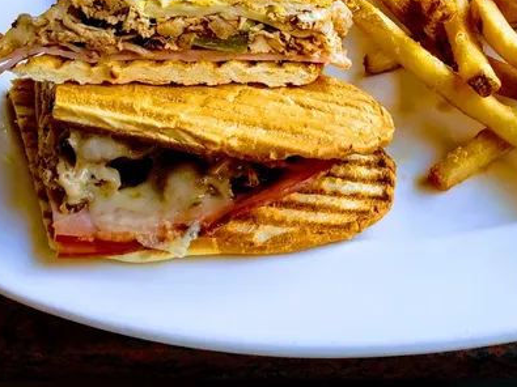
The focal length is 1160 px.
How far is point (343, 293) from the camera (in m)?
0.332
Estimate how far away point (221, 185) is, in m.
0.361
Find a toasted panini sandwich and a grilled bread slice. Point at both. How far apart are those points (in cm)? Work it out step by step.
Toasted panini sandwich: pixel (203, 168), depth ≈ 36.5 cm
Grilled bread slice: pixel (262, 222), depth ≈ 34.9 cm
Offset in the image plane ≈ 2.5 cm
Depth offset = 36.5 - 34.9 = 1.6 cm
Straight-line distance = sqrt(offset in the image plane^2 + depth offset^2) = sqrt(2.5^2 + 1.6^2) = 3.0 cm
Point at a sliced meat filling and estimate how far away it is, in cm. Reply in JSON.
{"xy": [173, 33], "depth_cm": 37.2}
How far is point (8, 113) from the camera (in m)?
0.389
